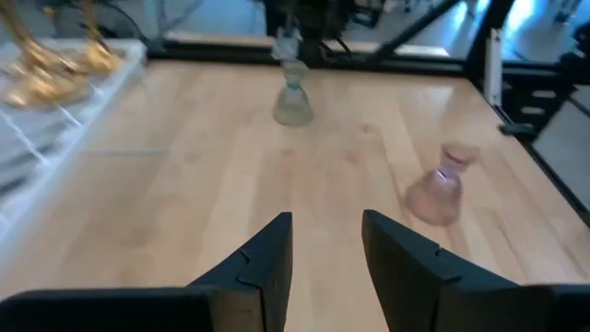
Query: Please estimate how far the greenish holder near [293, 103] lies from the spot at pixel [512, 66]. [mm] Answer in JSON.
Result: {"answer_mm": 544}
Query: Let me know the depth of the greenish holder near [293, 103]. [mm] Answer in JSON.
Result: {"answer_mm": 496}
Query: From this vantage point, how far off is the spot at pixel [425, 296], in mm? Answer in JSON.
Result: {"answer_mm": 63}
Query: What depth would a depth sensor at the camera report for the spot at pixel [338, 248], in mm? Answer in JSON.
Result: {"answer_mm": 333}
Query: What depth does the camera see the spot at pixel [299, 29] at, in mm? Answer in JSON.
Result: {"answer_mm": 638}
Query: Of the spot at pixel [400, 57] and the spot at pixel [138, 276], which lies nearer to the camera? Answer in JSON.
Result: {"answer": "spot at pixel [138, 276]"}
Query: Depth of the spot at pixel [512, 66] from the viewer, in mm? Answer in JSON.
Result: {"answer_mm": 676}
